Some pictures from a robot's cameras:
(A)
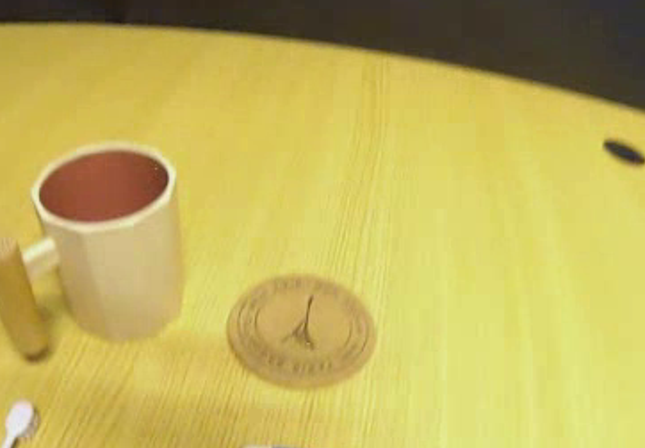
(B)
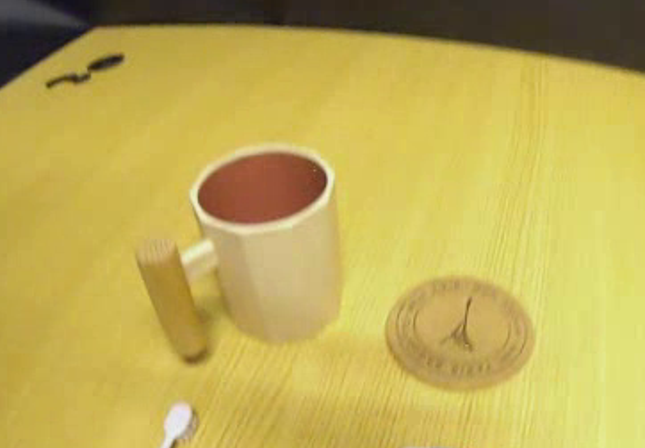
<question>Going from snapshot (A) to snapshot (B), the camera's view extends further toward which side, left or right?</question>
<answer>left</answer>
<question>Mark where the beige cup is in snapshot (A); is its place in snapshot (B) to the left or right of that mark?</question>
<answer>right</answer>
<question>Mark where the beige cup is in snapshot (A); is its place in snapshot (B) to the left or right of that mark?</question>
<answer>right</answer>
